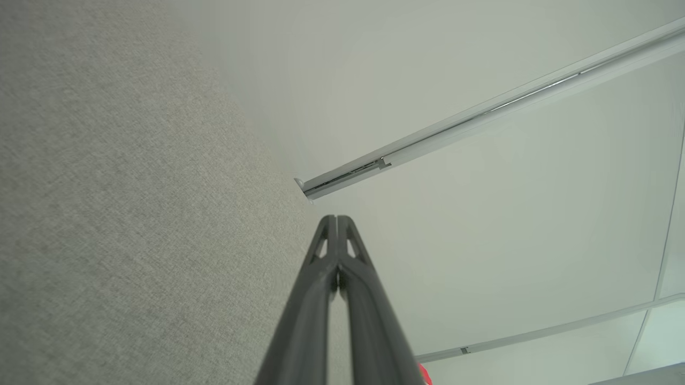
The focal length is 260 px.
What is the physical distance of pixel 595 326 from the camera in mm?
1119

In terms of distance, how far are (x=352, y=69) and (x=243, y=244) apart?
54.7cm

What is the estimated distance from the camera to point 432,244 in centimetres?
90.5

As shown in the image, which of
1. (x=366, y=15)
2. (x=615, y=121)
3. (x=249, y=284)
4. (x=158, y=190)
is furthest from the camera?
(x=615, y=121)

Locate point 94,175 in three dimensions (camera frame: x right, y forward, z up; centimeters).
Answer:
(-15.6, 15.5, 1.6)

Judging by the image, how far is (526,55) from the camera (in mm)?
609

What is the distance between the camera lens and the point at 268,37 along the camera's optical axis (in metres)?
0.604

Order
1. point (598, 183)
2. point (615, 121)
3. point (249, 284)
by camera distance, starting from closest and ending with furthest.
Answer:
1. point (249, 284)
2. point (615, 121)
3. point (598, 183)

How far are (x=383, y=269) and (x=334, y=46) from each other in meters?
0.731

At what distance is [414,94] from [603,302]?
1.205m

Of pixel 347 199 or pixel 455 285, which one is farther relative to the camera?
pixel 455 285

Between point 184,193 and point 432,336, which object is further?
point 432,336

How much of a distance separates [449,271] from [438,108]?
0.599m

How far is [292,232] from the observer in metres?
0.353

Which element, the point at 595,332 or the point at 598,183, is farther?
the point at 595,332

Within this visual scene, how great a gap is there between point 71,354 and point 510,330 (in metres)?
1.450

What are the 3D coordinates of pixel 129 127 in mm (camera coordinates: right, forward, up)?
(-162, 188, 56)

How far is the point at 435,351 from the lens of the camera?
124.3 cm

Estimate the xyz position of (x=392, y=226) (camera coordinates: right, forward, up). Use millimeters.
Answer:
(157, 871, -82)

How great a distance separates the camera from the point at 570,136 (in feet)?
2.288

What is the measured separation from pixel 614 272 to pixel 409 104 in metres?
1.047

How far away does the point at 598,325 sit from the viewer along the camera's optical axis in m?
1.118

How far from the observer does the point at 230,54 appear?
2.047ft
